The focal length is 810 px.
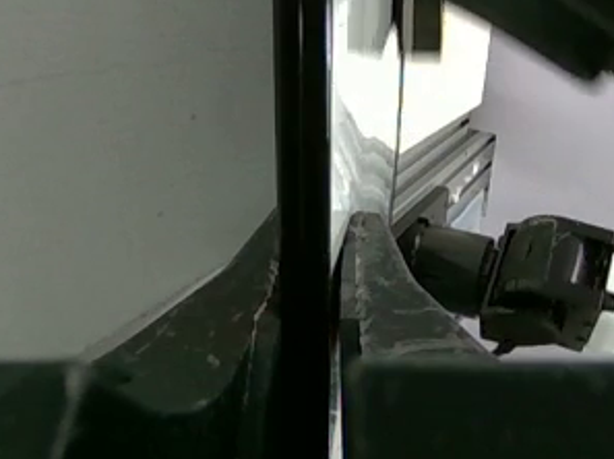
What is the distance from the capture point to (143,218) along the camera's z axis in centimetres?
28.7

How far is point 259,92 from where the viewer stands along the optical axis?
346 mm

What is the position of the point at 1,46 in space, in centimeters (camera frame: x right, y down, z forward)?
(-7.8, -4.7, 20.8)

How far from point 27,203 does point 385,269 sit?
0.151 metres

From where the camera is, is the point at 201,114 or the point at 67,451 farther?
the point at 201,114

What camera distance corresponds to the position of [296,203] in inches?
4.02

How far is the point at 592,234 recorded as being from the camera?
21.93 inches

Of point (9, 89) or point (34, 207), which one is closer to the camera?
point (9, 89)

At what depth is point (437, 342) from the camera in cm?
8.6

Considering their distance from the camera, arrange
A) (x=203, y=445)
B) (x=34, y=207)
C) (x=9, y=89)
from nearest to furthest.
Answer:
(x=203, y=445) → (x=9, y=89) → (x=34, y=207)

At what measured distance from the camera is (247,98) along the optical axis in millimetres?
337

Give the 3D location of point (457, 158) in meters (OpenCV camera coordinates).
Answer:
(0.141, -0.067, 0.750)

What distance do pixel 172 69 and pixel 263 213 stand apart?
0.365 ft

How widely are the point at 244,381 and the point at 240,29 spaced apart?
0.259 m

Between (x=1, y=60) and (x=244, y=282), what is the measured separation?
5.24 inches

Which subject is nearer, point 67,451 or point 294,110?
point 67,451

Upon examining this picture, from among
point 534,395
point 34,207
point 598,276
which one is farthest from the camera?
point 598,276

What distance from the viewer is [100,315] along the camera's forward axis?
27.7cm

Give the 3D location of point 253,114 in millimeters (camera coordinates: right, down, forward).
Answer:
(-22, -49, 344)

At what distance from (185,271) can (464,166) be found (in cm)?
47.9

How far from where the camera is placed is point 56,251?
24.9 centimetres

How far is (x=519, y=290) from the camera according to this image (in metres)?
0.548
